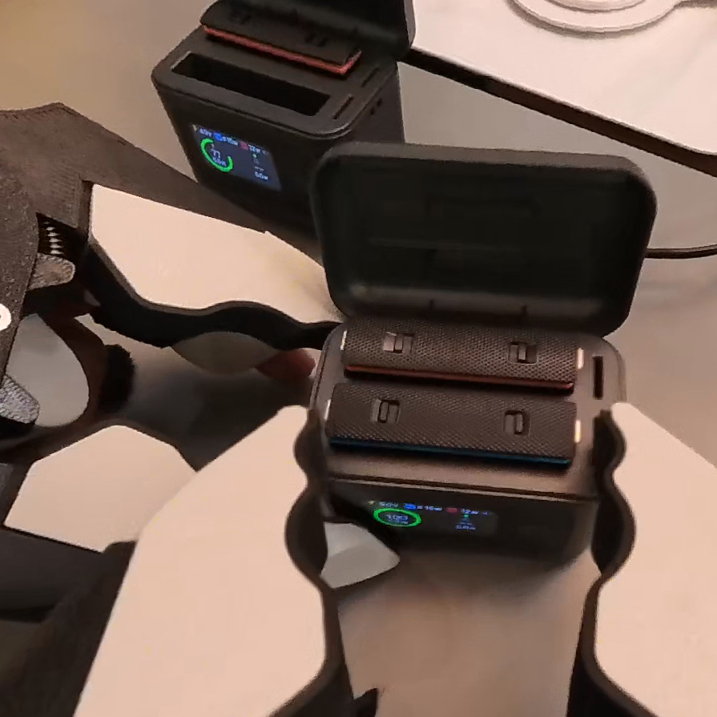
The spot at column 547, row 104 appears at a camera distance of 0.293 meters.
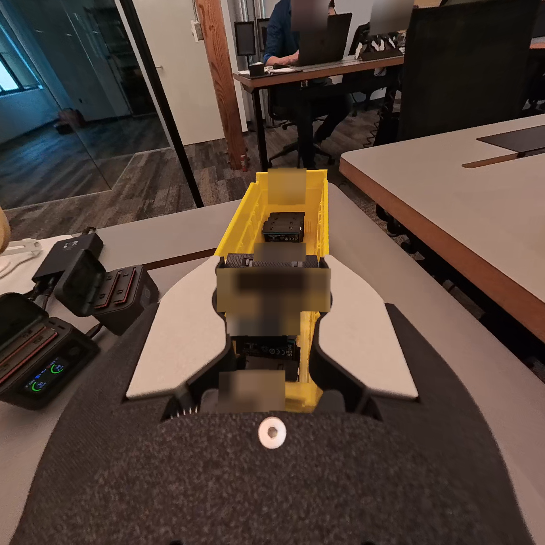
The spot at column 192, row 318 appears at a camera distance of 0.084 meters.
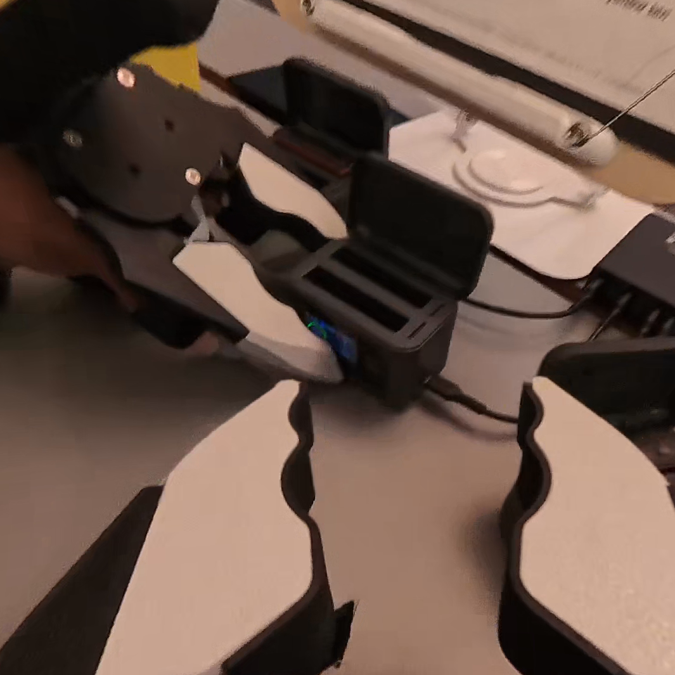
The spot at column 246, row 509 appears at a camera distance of 0.086 meters.
